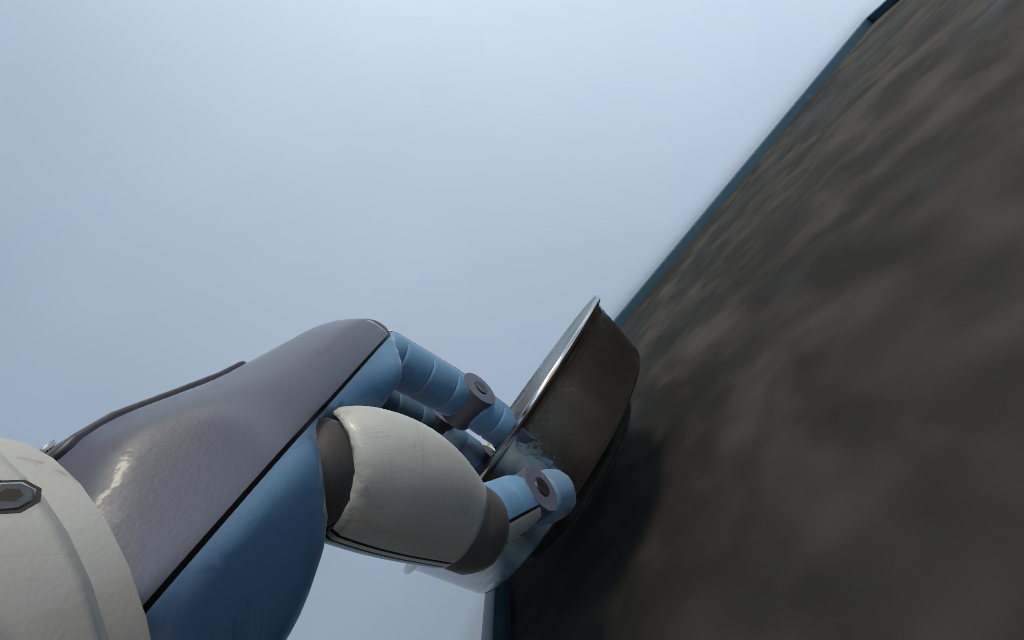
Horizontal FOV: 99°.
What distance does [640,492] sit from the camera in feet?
0.630

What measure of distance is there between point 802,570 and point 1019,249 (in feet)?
0.332

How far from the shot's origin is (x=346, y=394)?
8.7 cm

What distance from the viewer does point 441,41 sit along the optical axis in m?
0.522

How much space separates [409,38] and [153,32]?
29.9 centimetres

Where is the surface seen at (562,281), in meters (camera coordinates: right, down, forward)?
(0.058, -0.044, 0.509)

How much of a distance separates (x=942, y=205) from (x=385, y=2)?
1.908ft

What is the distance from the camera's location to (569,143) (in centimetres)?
51.7

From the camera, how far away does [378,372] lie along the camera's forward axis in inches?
3.93

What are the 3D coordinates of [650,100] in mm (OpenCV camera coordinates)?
(163, -259, 521)

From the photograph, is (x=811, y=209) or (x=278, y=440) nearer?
(x=278, y=440)

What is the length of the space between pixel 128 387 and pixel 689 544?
604 mm

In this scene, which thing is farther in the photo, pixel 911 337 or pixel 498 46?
pixel 498 46

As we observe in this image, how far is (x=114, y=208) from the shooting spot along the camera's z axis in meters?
0.507

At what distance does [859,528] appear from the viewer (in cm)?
9.8

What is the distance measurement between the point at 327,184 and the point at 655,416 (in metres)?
0.451

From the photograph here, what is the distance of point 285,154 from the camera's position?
0.512 metres

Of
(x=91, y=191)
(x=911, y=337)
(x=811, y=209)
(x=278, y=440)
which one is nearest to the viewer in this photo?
(x=278, y=440)

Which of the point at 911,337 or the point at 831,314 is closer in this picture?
the point at 911,337

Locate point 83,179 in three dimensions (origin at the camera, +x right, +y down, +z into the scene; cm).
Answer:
(-49.2, -16.1, 50.8)

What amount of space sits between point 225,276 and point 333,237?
0.426 feet

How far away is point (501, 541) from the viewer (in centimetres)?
9.5

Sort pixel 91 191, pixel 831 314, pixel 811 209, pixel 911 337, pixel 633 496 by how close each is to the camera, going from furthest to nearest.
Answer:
pixel 91 191 > pixel 811 209 > pixel 633 496 > pixel 831 314 > pixel 911 337
